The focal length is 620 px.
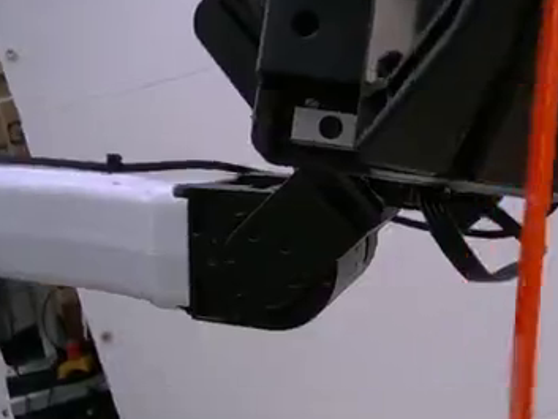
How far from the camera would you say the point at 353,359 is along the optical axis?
2.802 feet

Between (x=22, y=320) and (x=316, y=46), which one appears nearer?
(x=316, y=46)

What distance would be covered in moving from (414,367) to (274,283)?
0.67 meters

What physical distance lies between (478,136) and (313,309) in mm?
139

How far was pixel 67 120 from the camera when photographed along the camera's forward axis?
85.8 cm

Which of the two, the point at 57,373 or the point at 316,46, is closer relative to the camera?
the point at 316,46

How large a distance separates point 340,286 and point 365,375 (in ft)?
2.11

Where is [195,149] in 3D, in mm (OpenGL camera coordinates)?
(-110, 79, -851)

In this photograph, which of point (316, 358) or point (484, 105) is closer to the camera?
point (484, 105)

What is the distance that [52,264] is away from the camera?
0.29m

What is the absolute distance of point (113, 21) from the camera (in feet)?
2.78

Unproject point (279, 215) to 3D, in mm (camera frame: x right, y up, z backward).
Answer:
(0, -3, -238)

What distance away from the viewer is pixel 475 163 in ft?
0.42

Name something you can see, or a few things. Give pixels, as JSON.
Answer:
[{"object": "strap", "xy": [536, 253]}]

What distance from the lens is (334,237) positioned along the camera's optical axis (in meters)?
0.23

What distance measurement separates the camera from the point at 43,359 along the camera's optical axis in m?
1.79

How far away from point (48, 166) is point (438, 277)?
0.63 meters

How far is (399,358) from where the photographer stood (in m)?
0.85
